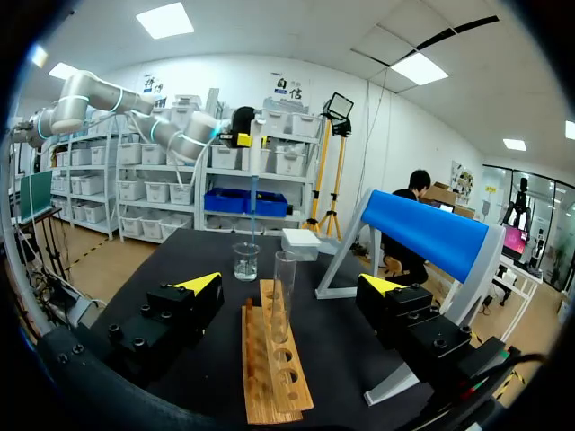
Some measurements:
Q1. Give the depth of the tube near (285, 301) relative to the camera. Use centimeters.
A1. 18.5

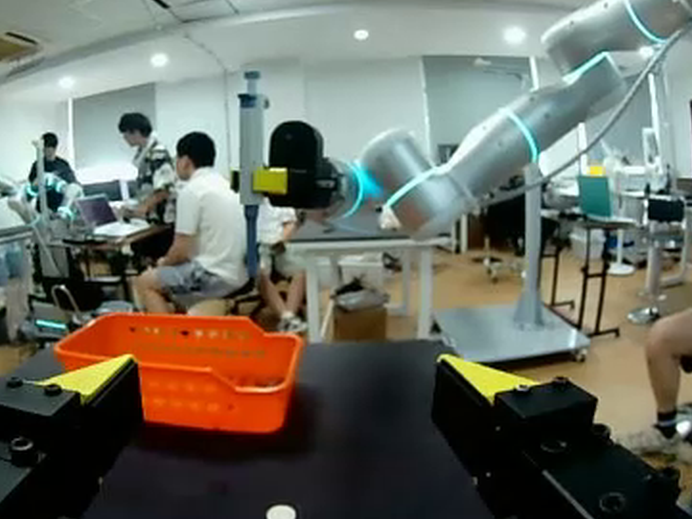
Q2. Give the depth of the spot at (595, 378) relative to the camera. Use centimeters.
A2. 174.9

